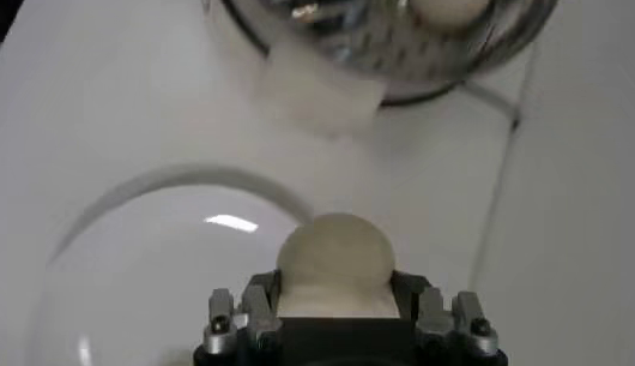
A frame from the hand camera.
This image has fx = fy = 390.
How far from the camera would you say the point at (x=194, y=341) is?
42.2 cm
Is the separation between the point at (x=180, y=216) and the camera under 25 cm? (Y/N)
N
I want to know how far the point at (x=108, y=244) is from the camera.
39.7 cm
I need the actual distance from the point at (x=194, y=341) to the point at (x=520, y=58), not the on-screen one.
57.8 cm
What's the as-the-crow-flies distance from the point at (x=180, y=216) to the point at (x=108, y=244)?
7.4 cm
